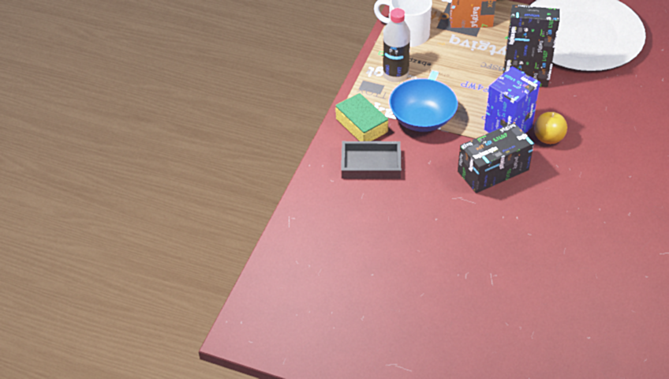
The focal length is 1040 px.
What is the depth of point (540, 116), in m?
2.017
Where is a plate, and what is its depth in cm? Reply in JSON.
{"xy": [595, 33], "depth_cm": 223.7}
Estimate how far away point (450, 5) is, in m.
2.263
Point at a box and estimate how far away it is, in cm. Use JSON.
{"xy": [511, 101], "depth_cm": 194.8}
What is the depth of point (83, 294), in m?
2.971
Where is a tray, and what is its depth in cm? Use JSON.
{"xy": [371, 159], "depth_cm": 201.2}
